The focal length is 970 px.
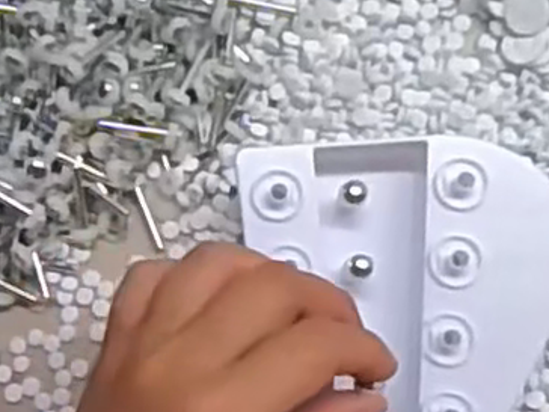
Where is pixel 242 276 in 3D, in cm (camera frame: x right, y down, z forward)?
(-1.1, 2.3, 31.1)

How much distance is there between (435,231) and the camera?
14.31 inches

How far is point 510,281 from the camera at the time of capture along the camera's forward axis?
0.360m

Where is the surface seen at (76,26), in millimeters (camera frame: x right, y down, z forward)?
(-82, -73, 399)

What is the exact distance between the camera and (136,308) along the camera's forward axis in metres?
0.317

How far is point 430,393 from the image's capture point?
35.3cm

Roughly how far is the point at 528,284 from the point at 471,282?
0.020m

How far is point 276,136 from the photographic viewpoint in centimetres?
40.0

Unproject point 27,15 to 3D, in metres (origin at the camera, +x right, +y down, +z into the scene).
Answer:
(-0.099, -0.076, 0.387)

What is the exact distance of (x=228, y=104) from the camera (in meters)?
0.402

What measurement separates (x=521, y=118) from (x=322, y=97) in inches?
3.04

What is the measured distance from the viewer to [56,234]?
15.37 inches

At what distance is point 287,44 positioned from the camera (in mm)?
402

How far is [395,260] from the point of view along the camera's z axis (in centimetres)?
38.5
